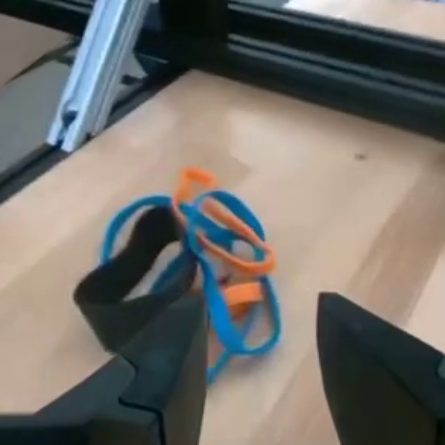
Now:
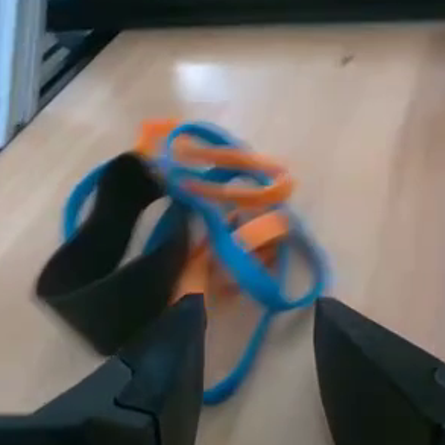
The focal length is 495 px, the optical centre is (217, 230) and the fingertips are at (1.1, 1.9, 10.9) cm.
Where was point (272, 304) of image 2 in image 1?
[232, 348]
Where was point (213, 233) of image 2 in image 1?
[207, 283]
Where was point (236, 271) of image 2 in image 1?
[216, 321]
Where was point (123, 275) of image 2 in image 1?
[133, 304]
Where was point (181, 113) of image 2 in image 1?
[219, 164]
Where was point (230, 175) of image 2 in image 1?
[235, 237]
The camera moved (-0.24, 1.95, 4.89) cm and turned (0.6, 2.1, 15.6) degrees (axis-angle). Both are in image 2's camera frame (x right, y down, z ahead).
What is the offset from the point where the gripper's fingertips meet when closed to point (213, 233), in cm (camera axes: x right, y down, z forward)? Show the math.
Match in image 1: (207, 283)
Lens distortion: small
Without the rotation = (207, 283) rotated by (-0.6, -2.1, -15.6) degrees = (204, 291)
Shift in y = 291 - 233 = 58 px
Pixels from centre = 291 - 230 = 61 px
Depth = (focal length × move down - pixels from centre × move ahead) / shift = (495 × 1.95 - 61 × 4.89) / 58 = (965.25 - 298.29) / 58 = 666.96 / 58 = 11.5 cm
Right of the camera = (x - centre x) × depth / focal length = (213 - 217) × 11.5 / 495 = -0.1 cm
Down from the camera = (y - centre y) × depth / focal length = (233 - 230) × 11.5 / 495 = 0.1 cm
Offset = (right, down, depth) - fingertips = (-0.1, 0.1, 11.5) - (1.1, 1.9, 10.9) = (-1.2, -1.8, 0.6) cm
If I closed now, would that point be between the fingertips? maybe
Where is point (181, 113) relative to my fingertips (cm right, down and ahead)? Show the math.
Match in image 1: (219, 164)
Lens distortion: small
Without the rotation = (219, 164) rotated by (-0.6, -2.1, -15.6) degrees = (184, 173)
Shift in y = 173 - 113 = 60 px
Pixels from centre = 173 - 230 = -57 px
Depth = (focal length × move down - pixels from centre × move ahead) / shift = (495 × 1.95 - (-57) × 4.89) / 60 = (965.25 - (-278.73)) / 60 = 1243.98 / 60 = 20.7 cm
Right of the camera = (x - centre x) × depth / focal length = (181 - 217) × 20.7 / 495 = -1.5 cm
Down from the camera = (y - centre y) × depth / focal length = (113 - 230) × 20.7 / 495 = -4.9 cm
Offset = (right, down, depth) - fingertips = (-1.5, -4.9, 20.7) - (1.1, 1.9, 10.9) = (-2.6, -6.8, 9.8) cm
If I closed now, would that point be between the fingertips? no
